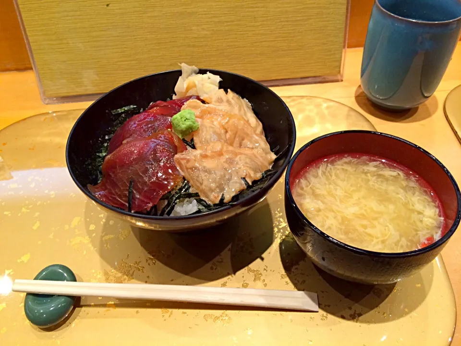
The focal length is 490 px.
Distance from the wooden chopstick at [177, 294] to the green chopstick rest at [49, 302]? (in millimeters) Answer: Roughly 84 mm.
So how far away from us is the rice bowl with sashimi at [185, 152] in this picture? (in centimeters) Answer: Roughly 35.4 cm.
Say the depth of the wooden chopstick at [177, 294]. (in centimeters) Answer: Roughly 32.0 cm.
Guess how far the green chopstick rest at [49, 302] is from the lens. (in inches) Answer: Roughly 12.6 in.
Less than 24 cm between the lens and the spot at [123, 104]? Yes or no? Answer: No.
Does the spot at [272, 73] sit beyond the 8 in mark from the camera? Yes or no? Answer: Yes.
